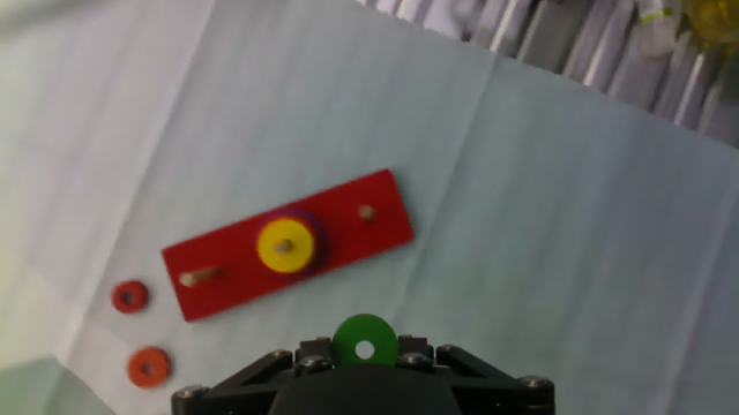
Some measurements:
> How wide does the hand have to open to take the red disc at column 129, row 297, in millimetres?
My estimate is 22 mm.
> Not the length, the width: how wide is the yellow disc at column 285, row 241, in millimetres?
I'd say 35 mm.
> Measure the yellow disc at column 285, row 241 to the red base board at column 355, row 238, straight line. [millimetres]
Just about 43 mm.
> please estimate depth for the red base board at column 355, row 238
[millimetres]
About 328 mm from the camera.
